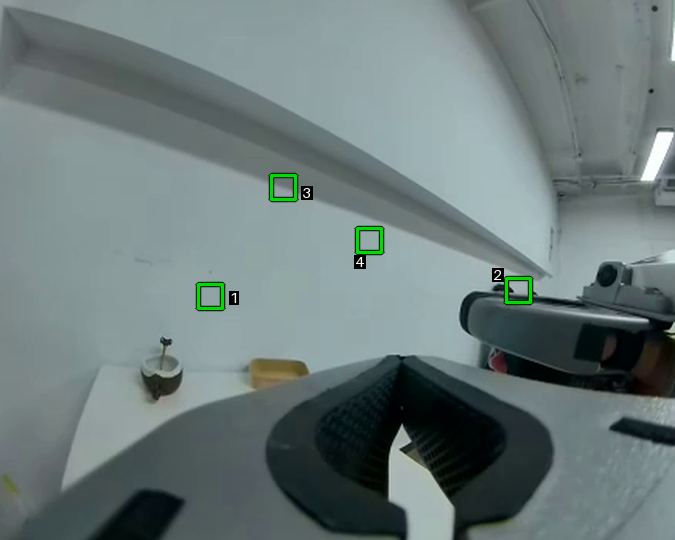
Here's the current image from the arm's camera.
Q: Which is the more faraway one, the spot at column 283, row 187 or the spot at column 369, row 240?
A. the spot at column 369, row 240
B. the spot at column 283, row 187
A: A.
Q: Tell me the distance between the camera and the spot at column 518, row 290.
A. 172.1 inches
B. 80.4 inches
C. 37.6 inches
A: B.
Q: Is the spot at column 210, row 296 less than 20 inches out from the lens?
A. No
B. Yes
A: A.
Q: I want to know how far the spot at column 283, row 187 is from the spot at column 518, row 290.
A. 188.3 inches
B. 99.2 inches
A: B.
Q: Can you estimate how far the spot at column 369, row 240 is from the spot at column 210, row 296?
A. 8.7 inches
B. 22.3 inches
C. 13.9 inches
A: B.
